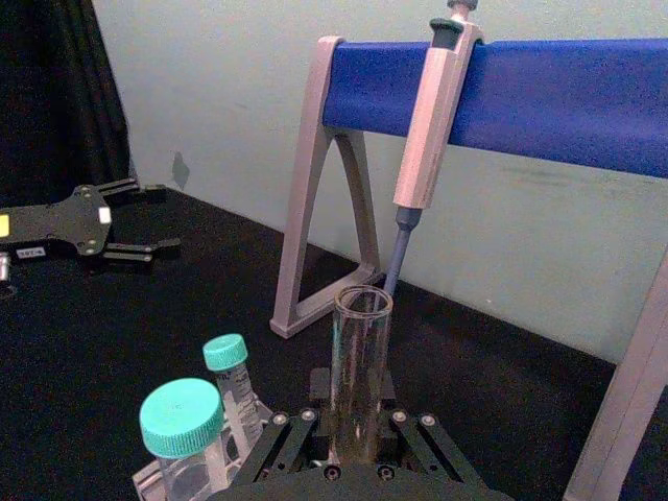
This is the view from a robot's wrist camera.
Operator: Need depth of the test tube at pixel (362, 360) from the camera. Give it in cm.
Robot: 12.1
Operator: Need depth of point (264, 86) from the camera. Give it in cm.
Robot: 57.5
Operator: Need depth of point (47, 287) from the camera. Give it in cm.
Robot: 50.1
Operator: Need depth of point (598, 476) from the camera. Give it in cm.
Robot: 24.5
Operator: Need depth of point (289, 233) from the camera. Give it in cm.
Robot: 39.4
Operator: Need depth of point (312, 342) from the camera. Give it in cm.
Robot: 41.4
